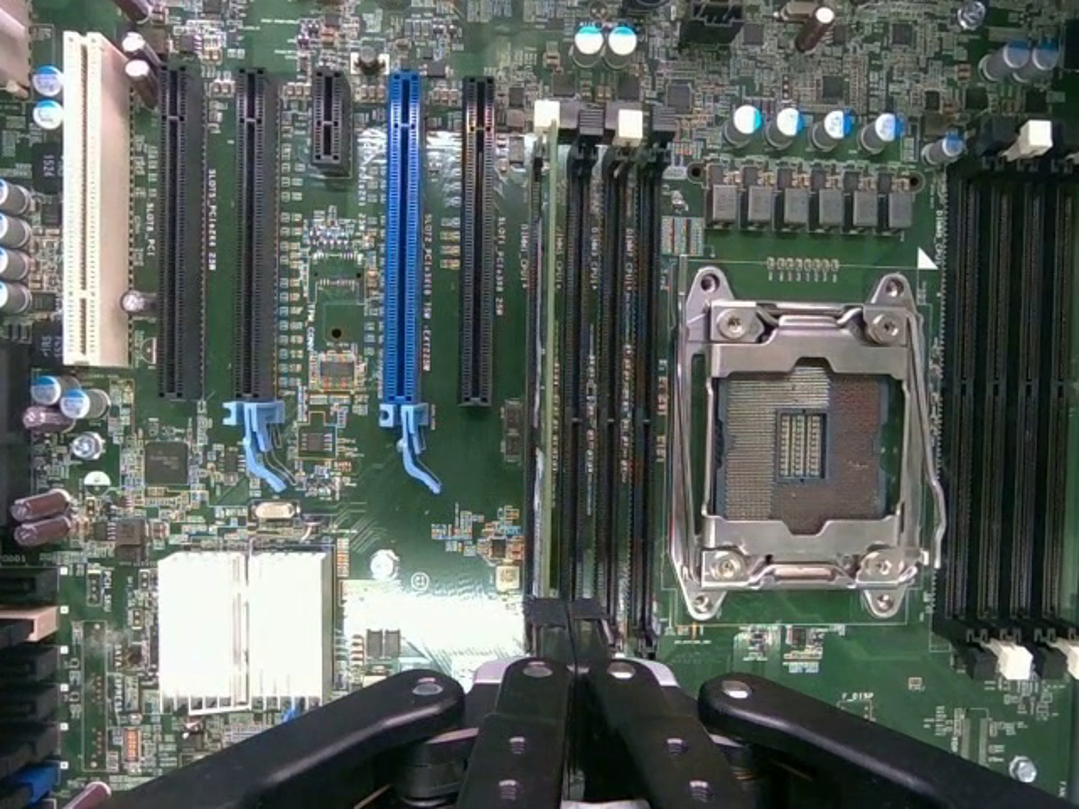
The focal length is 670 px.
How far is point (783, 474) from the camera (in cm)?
19.5
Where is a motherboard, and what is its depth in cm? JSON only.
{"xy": [425, 319], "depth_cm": 19.2}
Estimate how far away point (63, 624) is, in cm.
18.7
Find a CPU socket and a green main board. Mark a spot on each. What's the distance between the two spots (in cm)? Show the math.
CPU socket: pixel (803, 472), depth ≈ 19.6 cm
Green main board: pixel (456, 597), depth ≈ 19.4 cm
Gap across the image ≈ 10.9 cm
Depth gap = 19.6 − 19.4 = 0.2 cm
Straight-line distance = √(gap across the image² + depth gap²) = √(10.9² + 0.2²) = 10.9 cm
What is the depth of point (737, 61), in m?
0.195
